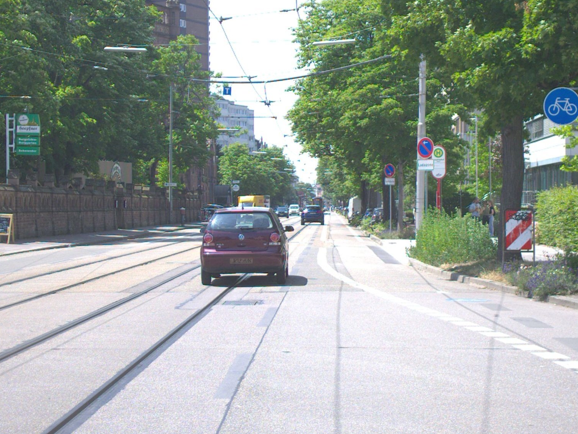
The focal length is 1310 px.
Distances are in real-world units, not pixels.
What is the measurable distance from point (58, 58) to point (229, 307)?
4360 cm

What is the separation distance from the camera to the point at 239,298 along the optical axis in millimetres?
22249

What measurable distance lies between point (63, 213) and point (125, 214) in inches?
699

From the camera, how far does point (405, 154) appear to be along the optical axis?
61.9 metres

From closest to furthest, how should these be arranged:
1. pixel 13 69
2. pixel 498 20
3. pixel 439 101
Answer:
pixel 498 20 → pixel 13 69 → pixel 439 101

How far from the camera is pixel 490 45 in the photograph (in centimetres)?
2154

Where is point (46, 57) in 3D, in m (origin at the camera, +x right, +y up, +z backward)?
(-10.40, 6.79, -56.11)

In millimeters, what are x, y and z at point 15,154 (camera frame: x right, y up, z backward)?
(-13670, 3098, -65500)

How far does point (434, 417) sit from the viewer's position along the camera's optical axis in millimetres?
9349

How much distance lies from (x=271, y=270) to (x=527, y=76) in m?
5.95

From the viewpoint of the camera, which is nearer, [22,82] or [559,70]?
[559,70]

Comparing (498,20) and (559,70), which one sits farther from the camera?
(498,20)

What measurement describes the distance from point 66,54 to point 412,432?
5587 cm

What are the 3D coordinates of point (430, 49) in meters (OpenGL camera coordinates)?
(2.81, 3.30, -26.09)

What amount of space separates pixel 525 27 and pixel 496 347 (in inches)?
368

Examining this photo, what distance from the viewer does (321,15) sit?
6814 centimetres

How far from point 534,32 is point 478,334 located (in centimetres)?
799

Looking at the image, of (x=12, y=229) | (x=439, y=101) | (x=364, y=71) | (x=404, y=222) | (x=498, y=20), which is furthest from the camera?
(x=404, y=222)

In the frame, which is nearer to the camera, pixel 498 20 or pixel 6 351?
pixel 6 351

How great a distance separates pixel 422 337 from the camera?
15.1m

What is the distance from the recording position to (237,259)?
2365 centimetres

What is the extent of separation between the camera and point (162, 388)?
1096cm

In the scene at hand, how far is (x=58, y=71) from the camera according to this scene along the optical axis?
209 ft
